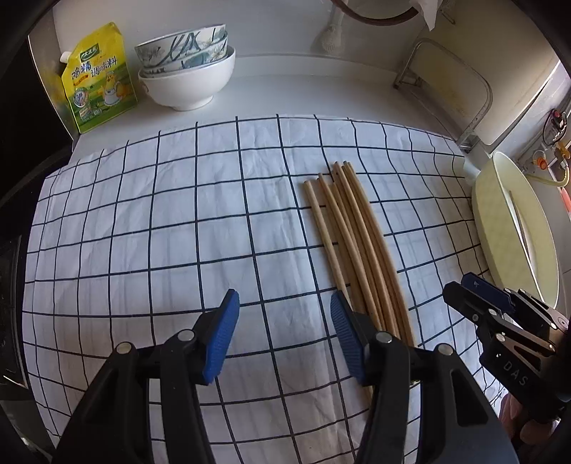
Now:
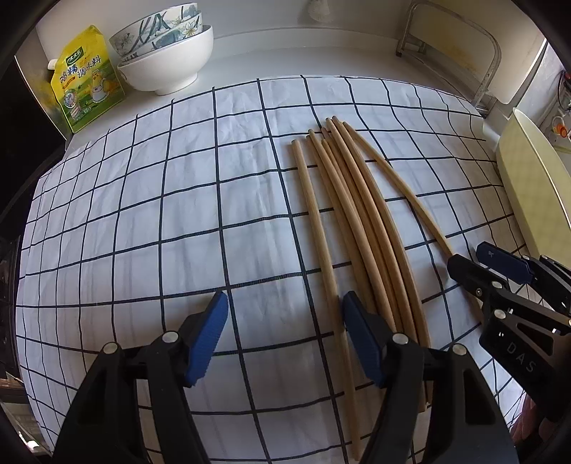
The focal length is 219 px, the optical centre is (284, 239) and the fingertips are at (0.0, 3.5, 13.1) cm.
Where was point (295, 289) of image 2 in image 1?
[312, 303]
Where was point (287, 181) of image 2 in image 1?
[304, 218]
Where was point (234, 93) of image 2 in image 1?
[256, 127]
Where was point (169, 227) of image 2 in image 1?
[206, 251]
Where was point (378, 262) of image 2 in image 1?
[370, 282]
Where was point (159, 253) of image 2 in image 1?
[199, 273]
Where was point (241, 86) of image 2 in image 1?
[263, 121]
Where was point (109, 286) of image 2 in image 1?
[145, 300]
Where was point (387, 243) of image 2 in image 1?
[377, 270]
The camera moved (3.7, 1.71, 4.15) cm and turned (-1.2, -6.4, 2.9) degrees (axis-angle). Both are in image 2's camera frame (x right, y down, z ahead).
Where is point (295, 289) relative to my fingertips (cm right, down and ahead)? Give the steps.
In image 1: (312, 303)
Lens distortion: small
Corrected for the turn = (312, 303) rotated by (1.2, 6.4, -2.9) degrees = (340, 297)
Disparity in x = 340 - 295 = 45 px
Pixels from centre = 340 - 284 = 56 px
Depth = (focal length * move right - pixels from centre * move ahead) / disparity = (219 * 3.7 - 56 * 4.15) / 45 = (810.3 - 232.4) / 45 = 577.9 / 45 = 12.8 cm
Right of the camera = (x - centre x) * depth / focal length = (295 - 284) * 12.8 / 219 = 0.6 cm
Down from the camera = (y - centre y) * depth / focal length = (289 - 239) * 12.8 / 219 = 2.9 cm
Offset = (right, down, depth) - fingertips = (0.6, 2.9, 12.8) - (0.0, 3.5, 13.1) = (0.6, -0.6, -0.3) cm
If I closed now, would that point be between the fingertips? yes
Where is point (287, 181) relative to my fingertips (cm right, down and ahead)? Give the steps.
In image 1: (304, 218)
Lens distortion: small
Corrected for the turn = (304, 218) rotated by (1.2, 6.4, -2.9) degrees = (328, 211)
Disparity in x = 328 - 287 = 41 px
Pixels from centre = 328 - 284 = 44 px
Depth = (focal length * move right - pixels from centre * move ahead) / disparity = (219 * 3.7 - 44 * 4.15) / 41 = (810.3 - 182.6) / 41 = 627.7 / 41 = 15.3 cm
Right of the camera = (x - centre x) * depth / focal length = (287 - 284) * 15.3 / 219 = 0.2 cm
Down from the camera = (y - centre y) * depth / focal length = (181 - 239) * 15.3 / 219 = -4.1 cm
Offset = (right, down, depth) - fingertips = (0.2, -4.1, 15.3) - (0.0, 3.5, 13.1) = (0.2, -7.6, 2.2) cm
If I closed now, would that point be between the fingertips? no
